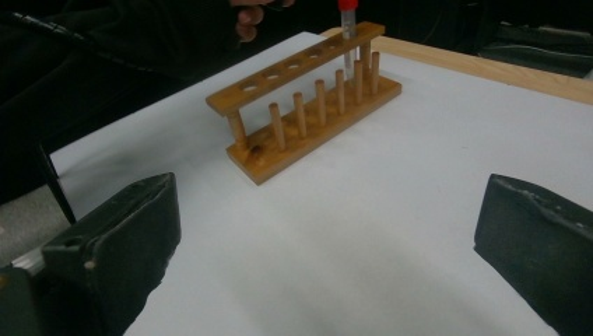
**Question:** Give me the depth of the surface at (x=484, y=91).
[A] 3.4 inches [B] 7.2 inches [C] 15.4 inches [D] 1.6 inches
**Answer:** C

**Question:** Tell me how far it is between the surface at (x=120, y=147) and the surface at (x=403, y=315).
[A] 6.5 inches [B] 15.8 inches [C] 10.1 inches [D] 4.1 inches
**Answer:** B

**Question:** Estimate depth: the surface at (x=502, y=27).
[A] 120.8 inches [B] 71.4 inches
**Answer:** B

